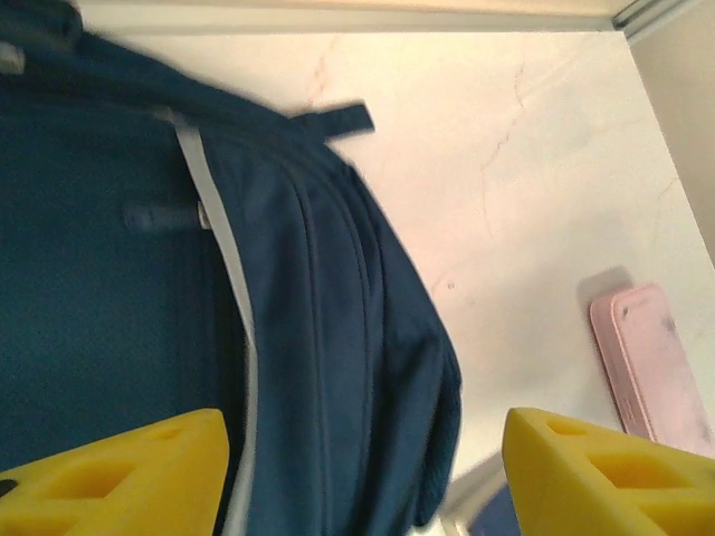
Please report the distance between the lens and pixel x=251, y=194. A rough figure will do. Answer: 22 centimeters
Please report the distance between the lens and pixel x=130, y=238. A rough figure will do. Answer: 19 centimeters
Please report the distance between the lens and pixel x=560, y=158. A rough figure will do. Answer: 45 centimeters
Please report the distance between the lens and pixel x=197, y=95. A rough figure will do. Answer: 23 centimeters
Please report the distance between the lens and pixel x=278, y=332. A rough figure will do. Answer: 20 centimeters
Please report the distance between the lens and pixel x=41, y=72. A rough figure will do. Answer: 20 centimeters
